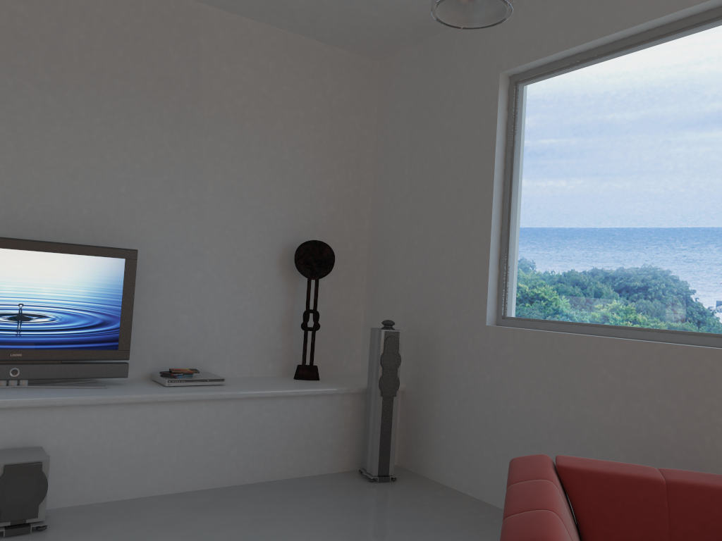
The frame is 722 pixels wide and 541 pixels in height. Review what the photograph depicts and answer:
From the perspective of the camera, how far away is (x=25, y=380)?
12.8 feet

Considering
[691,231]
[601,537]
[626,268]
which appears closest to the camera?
[601,537]

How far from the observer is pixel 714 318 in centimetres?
324

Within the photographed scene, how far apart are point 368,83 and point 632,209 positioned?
2.83 metres

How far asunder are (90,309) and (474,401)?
2.68 meters

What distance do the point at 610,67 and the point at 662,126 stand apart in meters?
0.56

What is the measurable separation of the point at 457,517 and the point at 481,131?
105 inches

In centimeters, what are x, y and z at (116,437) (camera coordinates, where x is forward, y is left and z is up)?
(384, 150, -102)

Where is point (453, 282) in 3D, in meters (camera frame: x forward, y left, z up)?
(4.69, -0.69, -0.09)

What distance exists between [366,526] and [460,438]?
3.66 feet

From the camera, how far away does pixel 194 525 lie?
351 cm

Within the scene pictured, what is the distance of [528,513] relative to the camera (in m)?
2.02

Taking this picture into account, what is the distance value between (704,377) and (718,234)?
2.47 ft

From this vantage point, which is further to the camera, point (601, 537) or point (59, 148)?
point (59, 148)

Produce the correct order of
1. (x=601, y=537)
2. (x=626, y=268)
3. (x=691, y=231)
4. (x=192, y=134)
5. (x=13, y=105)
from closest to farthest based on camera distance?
(x=601, y=537) < (x=691, y=231) < (x=626, y=268) < (x=13, y=105) < (x=192, y=134)

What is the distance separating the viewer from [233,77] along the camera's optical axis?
4.91 meters

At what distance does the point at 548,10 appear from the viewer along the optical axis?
4134mm

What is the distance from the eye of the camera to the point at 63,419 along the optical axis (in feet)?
12.0

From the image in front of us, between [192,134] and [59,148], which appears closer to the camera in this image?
[59,148]

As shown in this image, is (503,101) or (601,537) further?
(503,101)

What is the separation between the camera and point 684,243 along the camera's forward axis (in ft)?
11.2

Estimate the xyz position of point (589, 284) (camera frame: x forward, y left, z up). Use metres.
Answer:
(3.87, -1.41, -0.09)

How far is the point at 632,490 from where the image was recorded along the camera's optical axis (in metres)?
2.35
